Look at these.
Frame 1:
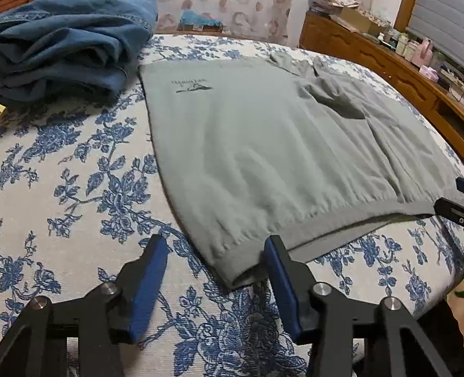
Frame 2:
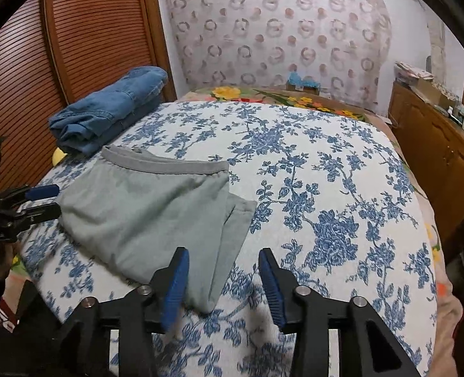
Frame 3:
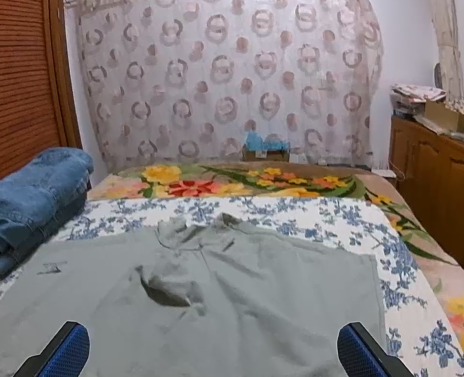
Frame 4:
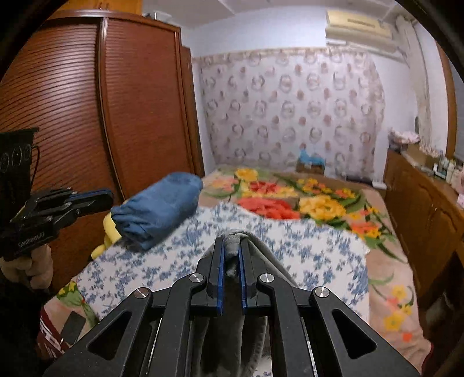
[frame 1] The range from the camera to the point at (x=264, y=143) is 198 millimeters.
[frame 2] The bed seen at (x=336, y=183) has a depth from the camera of 225 millimeters.
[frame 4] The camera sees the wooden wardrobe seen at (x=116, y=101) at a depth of 764 millimeters.
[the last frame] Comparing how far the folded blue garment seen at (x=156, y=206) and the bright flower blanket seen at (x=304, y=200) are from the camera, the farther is the bright flower blanket.
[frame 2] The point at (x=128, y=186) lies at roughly 197 millimeters from the camera.
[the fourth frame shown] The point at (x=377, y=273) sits 524 millimeters from the camera.
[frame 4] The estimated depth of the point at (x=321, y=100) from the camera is 1614 millimeters.
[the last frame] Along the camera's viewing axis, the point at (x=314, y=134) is 1835 millimeters out.
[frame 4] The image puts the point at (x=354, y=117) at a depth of 1498 millimeters.
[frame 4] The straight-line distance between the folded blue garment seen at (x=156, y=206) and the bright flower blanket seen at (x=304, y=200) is 929 millimeters.
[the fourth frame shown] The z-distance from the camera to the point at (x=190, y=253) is 432 millimeters.
